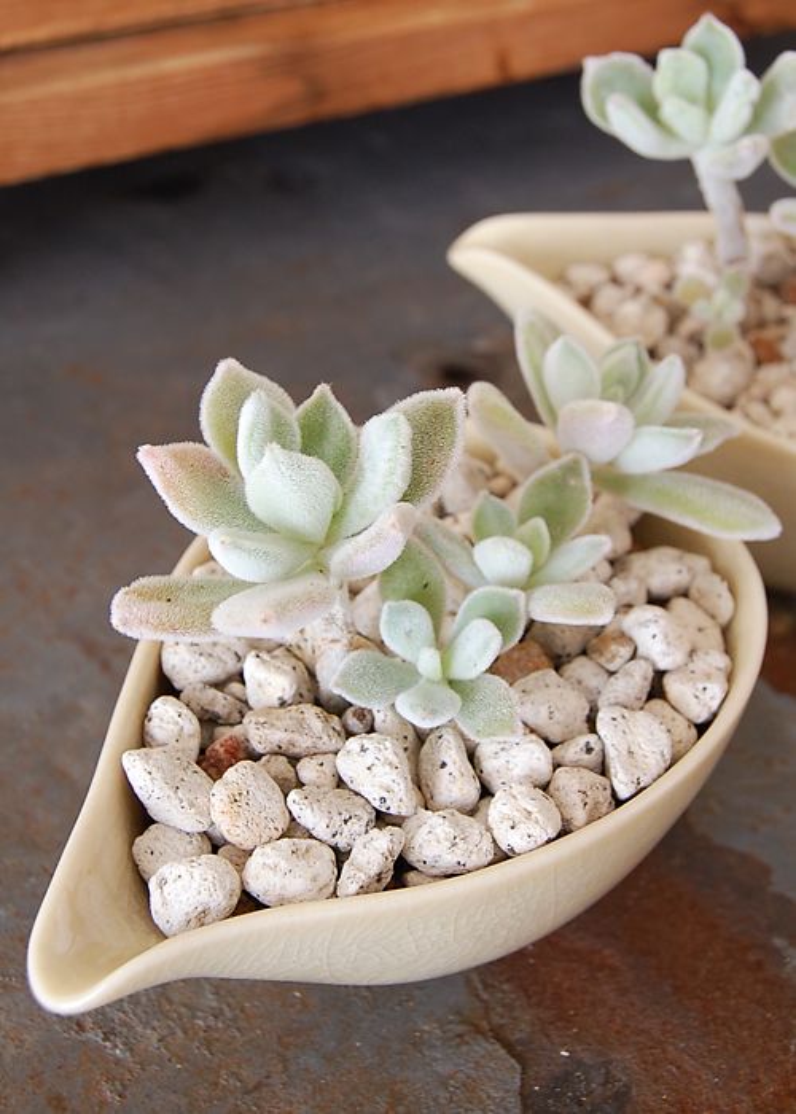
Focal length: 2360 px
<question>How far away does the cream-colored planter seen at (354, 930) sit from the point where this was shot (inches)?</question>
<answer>Depth: 18.3 in.</answer>
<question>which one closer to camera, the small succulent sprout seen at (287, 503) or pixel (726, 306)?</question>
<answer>It's the small succulent sprout seen at (287, 503).</answer>
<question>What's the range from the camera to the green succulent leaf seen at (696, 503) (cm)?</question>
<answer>It's 53.0 cm away.</answer>
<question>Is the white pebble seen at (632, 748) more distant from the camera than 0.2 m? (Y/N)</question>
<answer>Y</answer>
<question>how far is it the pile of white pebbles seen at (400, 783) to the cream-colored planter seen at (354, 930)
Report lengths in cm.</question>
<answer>Looks like 3.7 cm.</answer>
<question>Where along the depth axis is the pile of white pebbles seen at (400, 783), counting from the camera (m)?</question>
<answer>0.487 m or so.</answer>
